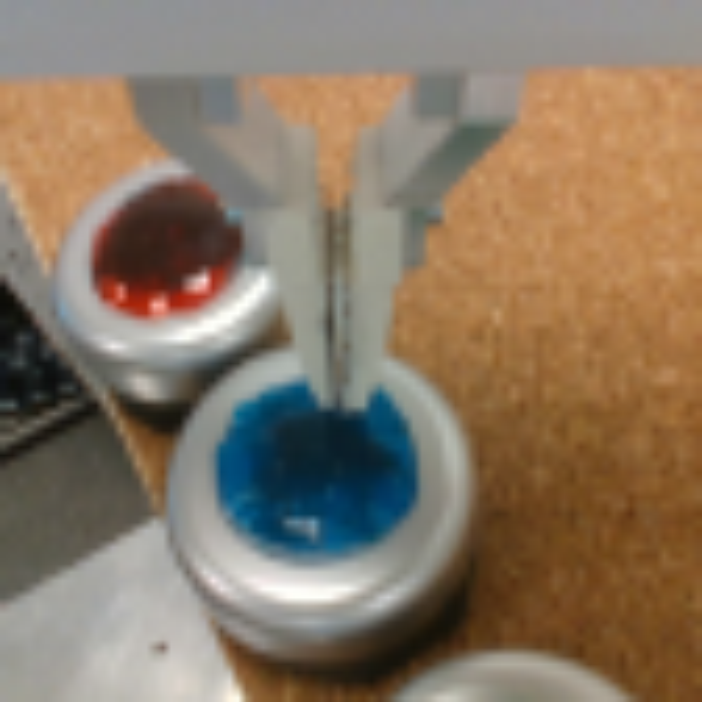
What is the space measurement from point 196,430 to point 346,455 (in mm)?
36

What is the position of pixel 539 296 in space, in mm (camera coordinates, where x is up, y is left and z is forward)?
(16, -50, 247)

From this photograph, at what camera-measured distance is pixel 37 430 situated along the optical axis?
188.4 cm

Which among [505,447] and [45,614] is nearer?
[505,447]

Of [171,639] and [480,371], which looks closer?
[480,371]

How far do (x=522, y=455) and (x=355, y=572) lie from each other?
0.07m

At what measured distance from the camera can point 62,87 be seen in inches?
12.88

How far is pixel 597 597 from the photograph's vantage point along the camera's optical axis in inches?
7.96

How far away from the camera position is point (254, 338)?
215 mm

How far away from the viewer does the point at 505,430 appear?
22.7 cm

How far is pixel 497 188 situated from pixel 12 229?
3.077ft

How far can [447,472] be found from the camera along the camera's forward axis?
18.2 centimetres

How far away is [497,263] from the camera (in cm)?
25.5

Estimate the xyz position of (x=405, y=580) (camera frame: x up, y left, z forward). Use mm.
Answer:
(-45, -9, 173)

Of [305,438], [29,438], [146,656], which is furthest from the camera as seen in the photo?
[29,438]

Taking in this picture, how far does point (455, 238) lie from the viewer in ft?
0.86

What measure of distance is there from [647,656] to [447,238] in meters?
0.13

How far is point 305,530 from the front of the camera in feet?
0.57

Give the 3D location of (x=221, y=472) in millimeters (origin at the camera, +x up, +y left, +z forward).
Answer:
(-25, 29, 182)

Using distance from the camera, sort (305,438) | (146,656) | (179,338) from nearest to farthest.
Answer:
(305,438) → (179,338) → (146,656)

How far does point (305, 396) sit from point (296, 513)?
0.03 metres

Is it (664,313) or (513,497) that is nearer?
(513,497)

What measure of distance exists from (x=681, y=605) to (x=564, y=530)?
3.0 centimetres
